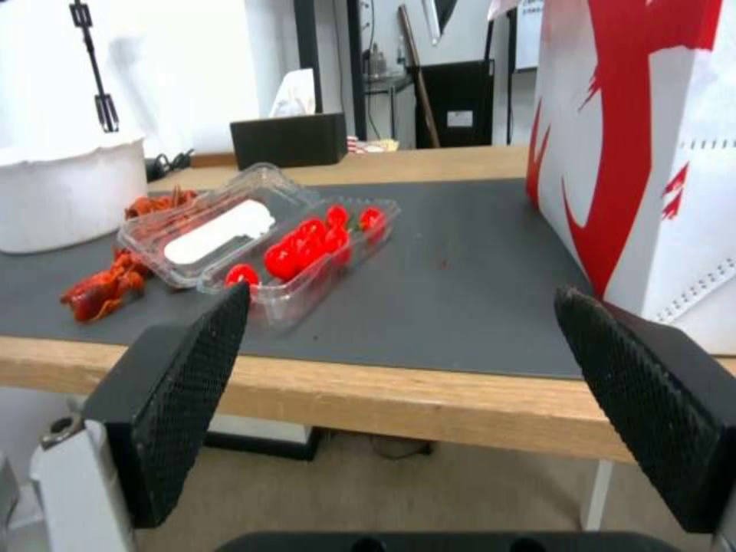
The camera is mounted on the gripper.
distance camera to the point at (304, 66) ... 95 cm
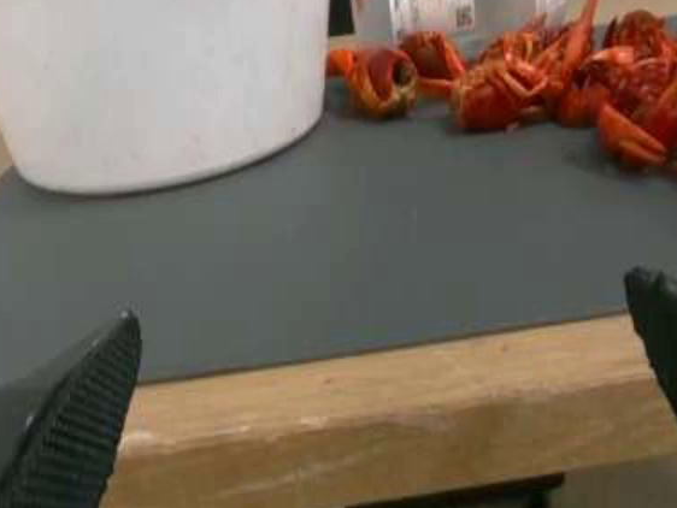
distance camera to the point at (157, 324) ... 19 cm
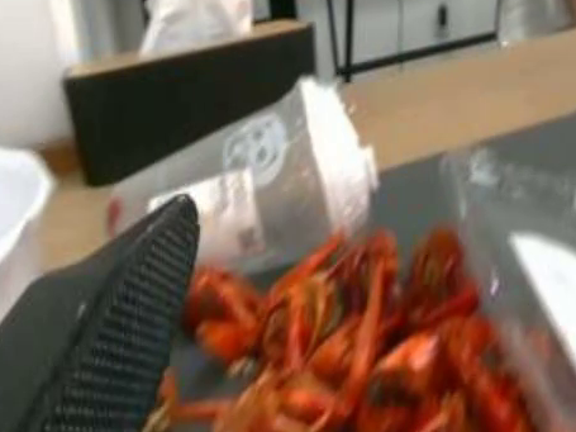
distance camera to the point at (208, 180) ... 36 cm
